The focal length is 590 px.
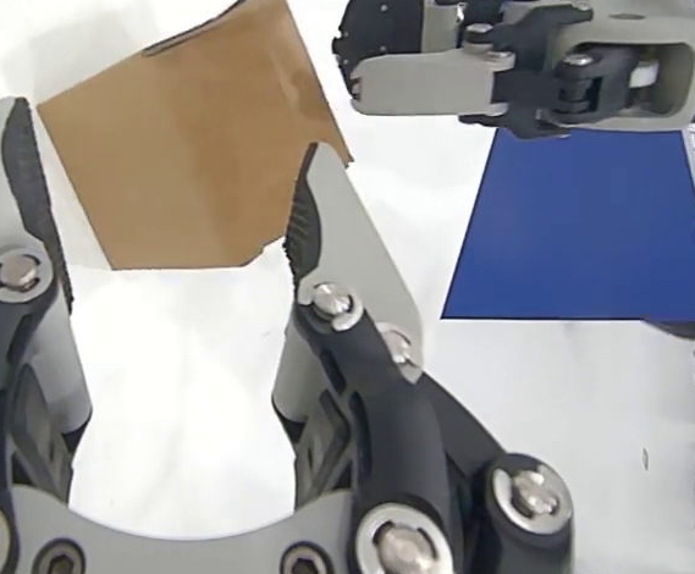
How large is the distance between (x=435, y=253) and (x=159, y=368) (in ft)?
1.032

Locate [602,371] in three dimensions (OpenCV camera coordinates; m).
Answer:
(1.547, 0.493, 4.318)

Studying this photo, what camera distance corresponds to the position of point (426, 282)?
0.512 meters

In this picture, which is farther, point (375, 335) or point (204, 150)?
point (204, 150)

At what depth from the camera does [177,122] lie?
19.7 centimetres

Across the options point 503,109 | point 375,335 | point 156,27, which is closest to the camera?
point 375,335

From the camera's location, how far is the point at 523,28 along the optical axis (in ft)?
0.707

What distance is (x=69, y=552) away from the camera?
2.44 inches

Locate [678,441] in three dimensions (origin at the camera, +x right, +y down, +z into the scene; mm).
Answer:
(2791, 1280, 6166)

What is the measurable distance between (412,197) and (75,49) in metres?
0.325

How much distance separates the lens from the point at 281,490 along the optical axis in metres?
0.340

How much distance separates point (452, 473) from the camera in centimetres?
8.7

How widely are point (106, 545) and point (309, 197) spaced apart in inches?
2.85

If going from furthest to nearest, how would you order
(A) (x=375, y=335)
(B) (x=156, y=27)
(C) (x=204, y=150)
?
(B) (x=156, y=27), (C) (x=204, y=150), (A) (x=375, y=335)

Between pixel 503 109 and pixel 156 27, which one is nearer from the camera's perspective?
pixel 503 109

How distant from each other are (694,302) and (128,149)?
115.5cm

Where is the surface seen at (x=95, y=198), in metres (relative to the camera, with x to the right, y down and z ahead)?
(-0.101, -0.034, 0.226)

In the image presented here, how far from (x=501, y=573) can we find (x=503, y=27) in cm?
19.1

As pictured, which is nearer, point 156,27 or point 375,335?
point 375,335

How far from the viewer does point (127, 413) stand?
0.828 feet

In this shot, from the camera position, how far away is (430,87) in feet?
0.708

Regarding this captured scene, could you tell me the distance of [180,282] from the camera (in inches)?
11.08

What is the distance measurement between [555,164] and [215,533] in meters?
1.005
